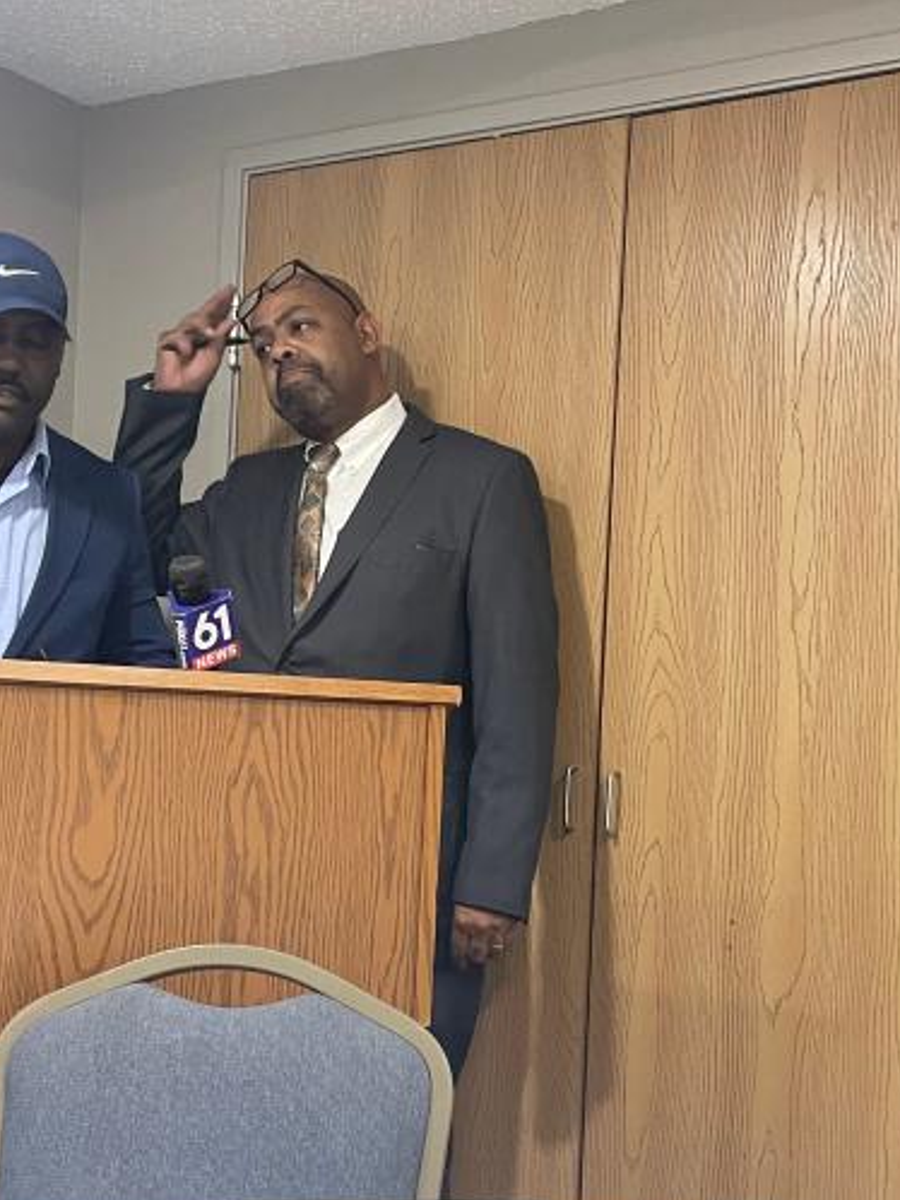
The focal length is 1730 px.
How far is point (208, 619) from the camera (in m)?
2.19
